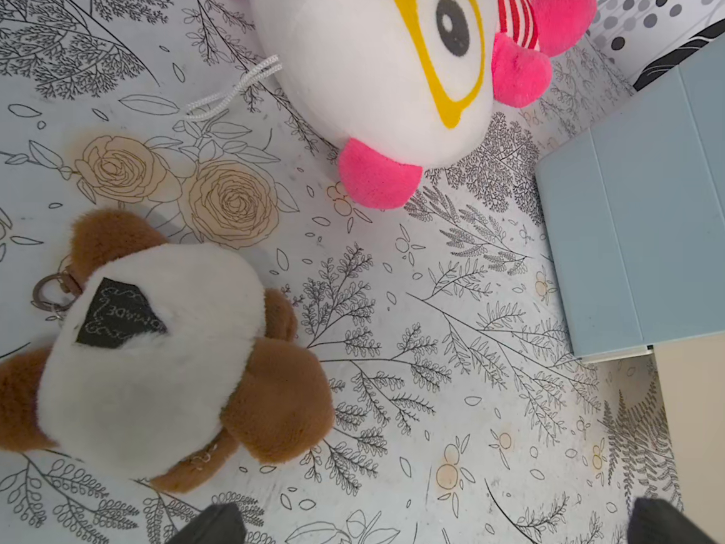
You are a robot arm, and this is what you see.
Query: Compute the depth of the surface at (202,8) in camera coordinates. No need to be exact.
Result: It's roughly 22 centimeters from the lens.
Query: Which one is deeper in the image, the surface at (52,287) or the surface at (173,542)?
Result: The surface at (52,287) is deeper.
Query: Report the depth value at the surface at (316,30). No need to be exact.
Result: Somewhere near 16 centimeters.
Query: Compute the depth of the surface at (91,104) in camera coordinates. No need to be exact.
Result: Maybe 19 centimeters.
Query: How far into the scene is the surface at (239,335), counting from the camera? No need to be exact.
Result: The surface at (239,335) sits about 15 centimeters away.
